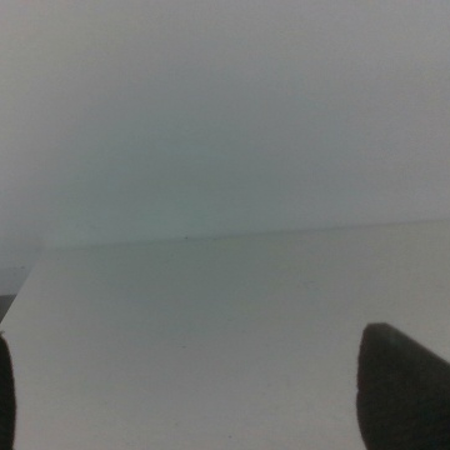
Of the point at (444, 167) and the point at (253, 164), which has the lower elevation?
the point at (444, 167)
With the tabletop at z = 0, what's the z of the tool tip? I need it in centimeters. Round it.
20 cm
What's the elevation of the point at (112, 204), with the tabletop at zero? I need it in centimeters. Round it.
5 cm
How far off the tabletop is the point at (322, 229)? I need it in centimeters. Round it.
0 cm
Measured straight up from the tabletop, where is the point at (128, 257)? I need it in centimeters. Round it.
0 cm
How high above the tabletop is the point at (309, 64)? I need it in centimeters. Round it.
19 cm
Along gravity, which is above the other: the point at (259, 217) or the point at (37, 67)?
the point at (37, 67)
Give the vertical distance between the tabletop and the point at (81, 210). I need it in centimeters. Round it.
5 cm
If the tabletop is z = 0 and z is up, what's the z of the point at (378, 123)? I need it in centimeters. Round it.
12 cm
